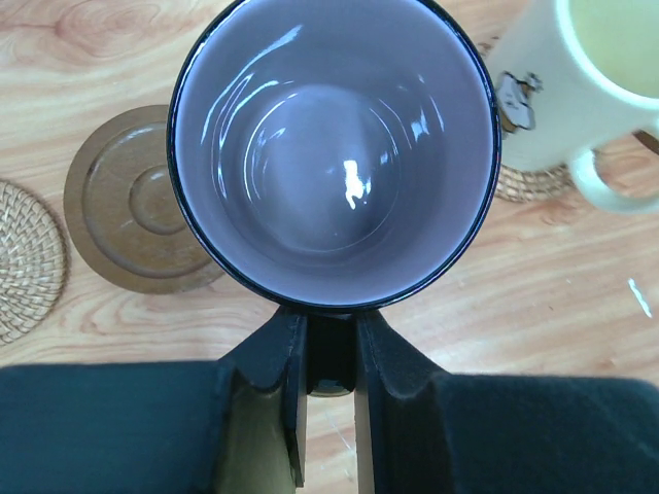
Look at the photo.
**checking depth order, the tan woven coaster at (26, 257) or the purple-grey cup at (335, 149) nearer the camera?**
purple-grey cup

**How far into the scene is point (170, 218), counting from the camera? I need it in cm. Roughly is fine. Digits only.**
23

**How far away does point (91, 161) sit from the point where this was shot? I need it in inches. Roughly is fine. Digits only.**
9

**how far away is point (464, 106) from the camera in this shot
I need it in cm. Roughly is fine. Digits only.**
11

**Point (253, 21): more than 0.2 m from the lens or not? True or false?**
false

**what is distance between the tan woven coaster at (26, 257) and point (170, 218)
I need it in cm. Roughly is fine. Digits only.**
8

